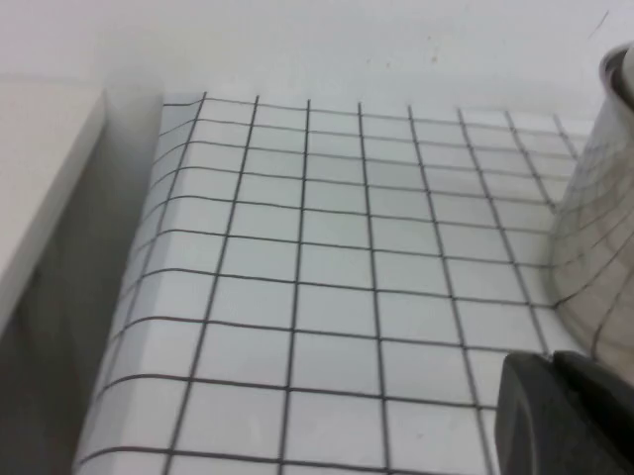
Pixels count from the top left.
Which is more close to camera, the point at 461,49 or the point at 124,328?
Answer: the point at 124,328
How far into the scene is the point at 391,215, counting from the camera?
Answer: 16.9 inches
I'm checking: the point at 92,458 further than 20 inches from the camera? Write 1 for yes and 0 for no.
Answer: 0
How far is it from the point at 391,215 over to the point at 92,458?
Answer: 10.0 inches
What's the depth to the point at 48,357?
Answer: 25.5 inches
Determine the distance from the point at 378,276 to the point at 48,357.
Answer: 17.2 inches
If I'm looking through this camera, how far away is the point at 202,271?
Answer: 13.9 inches
